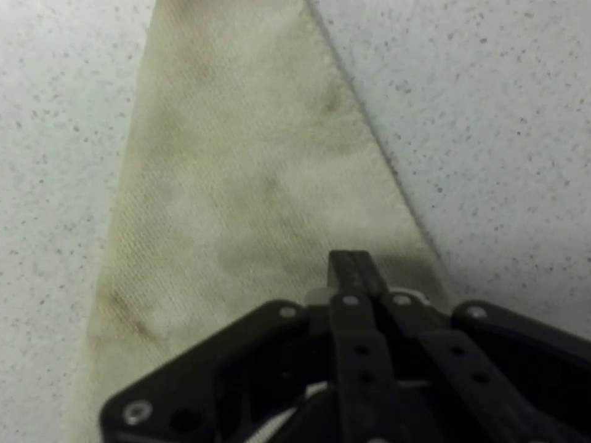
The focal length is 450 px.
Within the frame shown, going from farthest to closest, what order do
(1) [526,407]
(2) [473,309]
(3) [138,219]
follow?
(3) [138,219] > (2) [473,309] > (1) [526,407]

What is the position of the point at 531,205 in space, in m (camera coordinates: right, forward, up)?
(0.105, 0.210, 0.007)

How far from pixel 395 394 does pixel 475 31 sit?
0.163 metres

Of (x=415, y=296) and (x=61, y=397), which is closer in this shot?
(x=415, y=296)

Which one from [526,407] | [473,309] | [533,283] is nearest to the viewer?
[526,407]

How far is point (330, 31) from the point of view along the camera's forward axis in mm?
192

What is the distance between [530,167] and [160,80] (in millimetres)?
166

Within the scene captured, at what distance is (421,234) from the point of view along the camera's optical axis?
0.692 ft

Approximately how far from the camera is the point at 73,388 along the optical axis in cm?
22.3

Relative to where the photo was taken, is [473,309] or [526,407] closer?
[526,407]

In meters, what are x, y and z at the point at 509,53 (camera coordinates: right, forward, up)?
(0.089, 0.195, 0.070)

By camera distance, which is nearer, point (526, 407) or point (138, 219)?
point (526, 407)

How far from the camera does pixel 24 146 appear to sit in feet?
0.663

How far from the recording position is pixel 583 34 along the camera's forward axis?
0.194 metres

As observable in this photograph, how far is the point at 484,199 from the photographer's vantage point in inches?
8.21

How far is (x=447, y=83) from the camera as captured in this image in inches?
7.78

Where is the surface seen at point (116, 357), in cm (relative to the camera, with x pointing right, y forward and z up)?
(-8.7, 21.4, -6.6)

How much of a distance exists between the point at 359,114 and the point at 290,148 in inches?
1.28

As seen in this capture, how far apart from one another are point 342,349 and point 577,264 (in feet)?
0.550

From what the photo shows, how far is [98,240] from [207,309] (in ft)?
0.207

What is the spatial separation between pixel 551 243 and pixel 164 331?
7.23 inches

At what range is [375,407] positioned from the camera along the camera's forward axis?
0.081 metres

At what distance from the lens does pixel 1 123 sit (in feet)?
0.654
